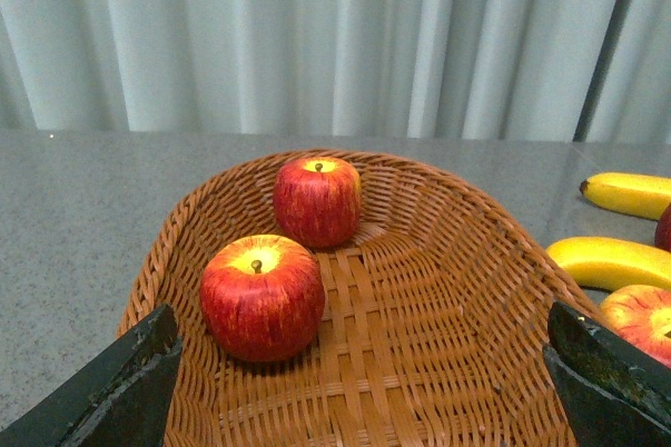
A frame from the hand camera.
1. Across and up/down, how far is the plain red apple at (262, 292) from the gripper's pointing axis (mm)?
Left: 36 mm, down: 82 mm.
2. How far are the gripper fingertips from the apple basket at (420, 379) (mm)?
178 mm.
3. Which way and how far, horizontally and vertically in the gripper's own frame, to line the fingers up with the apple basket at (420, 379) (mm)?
Right: 52 mm, down: 140 mm.
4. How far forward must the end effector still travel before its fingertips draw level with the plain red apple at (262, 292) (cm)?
10.4 cm.
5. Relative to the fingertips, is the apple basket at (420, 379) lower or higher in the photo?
Lower.
